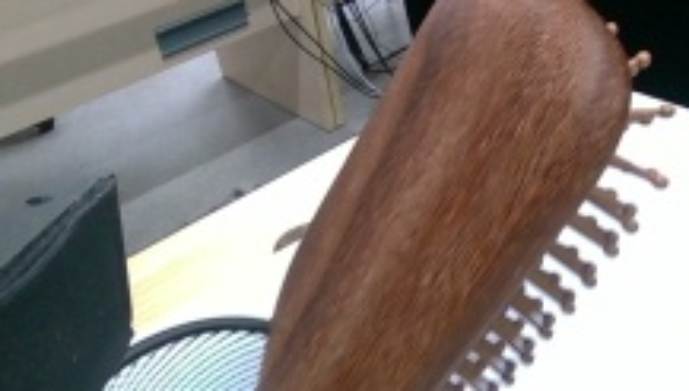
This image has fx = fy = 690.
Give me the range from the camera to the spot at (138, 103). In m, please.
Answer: 2.09 metres
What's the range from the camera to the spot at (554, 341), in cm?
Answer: 32 centimetres
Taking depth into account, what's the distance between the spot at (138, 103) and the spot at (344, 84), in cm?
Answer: 70 centimetres
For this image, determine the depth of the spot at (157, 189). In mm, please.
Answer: 1678 millimetres
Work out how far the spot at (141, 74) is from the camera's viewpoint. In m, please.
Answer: 1.43 metres
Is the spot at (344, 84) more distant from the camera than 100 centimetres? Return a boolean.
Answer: true
